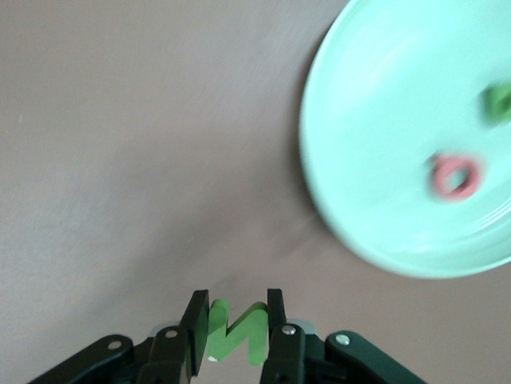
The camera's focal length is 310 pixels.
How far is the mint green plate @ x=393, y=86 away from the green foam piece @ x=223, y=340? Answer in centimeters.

17.9

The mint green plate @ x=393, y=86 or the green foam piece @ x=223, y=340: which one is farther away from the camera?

mint green plate

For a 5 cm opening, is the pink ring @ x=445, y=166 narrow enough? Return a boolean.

True

